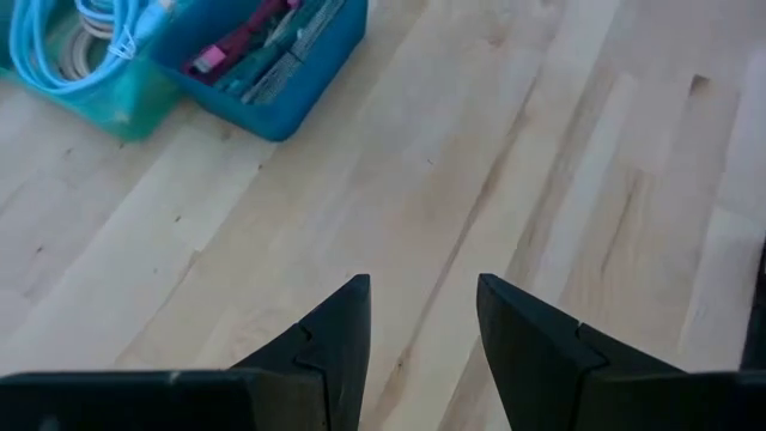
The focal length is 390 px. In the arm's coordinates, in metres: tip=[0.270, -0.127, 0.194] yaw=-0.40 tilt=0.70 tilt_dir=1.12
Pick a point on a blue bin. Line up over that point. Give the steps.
Blue bin: at (266, 58)
Spot straight below the gripper: (387, 334)
Offset right in the picture ≈ -0.119 m
Offset up in the picture ≈ 0.255 m
Picture right, in the arm's axes = (cos(yaw), sin(yaw)) = (cos(-0.40), sin(-0.40)) = (0.921, -0.389)
Picture up, in the arm's axes = (-sin(yaw), cos(yaw)) = (0.389, 0.921)
Move = offset right × picture right + offset up × picture up = -0.119 × (0.921, -0.389) + 0.255 × (0.389, 0.921) = (-0.010, 0.281) m
Target = tip + move = (0.270, -0.127) + (-0.010, 0.281) = (0.260, 0.154) m
Length of the move = √((-0.010)² + 0.281²) = 0.281 m
Already lined up (within 0.02 m)? 0.281 ≥ 0.02, so no
